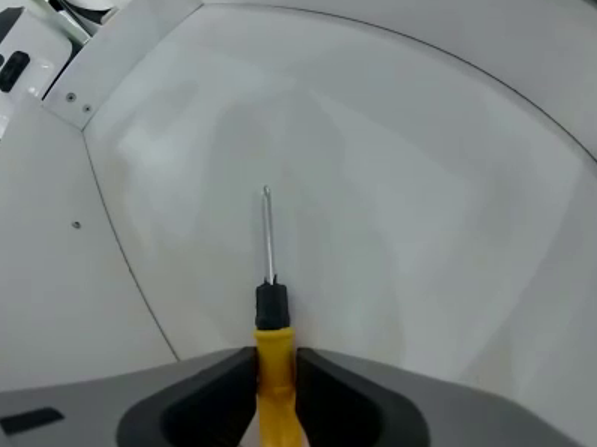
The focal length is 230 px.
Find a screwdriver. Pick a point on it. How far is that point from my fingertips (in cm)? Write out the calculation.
Where the fingertips would meet: pixel (262, 343), depth ≈ 10.7 cm
Screwdriver: pixel (272, 335), depth ≈ 10.7 cm
Forward = object depth − fingertip depth = 10.7 − 10.7 = 0.0 cm
Right of the fingertips ≈ 0.5 cm
Down from the fingertips ≈ -0.4 cm
Straight-line distance = √(forward² + right² + down²) = √(0.0² + 0.5² + (-0.4)²) = 0.6 cm
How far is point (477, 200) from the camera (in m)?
0.100
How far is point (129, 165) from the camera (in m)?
0.206
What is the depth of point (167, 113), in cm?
20.4
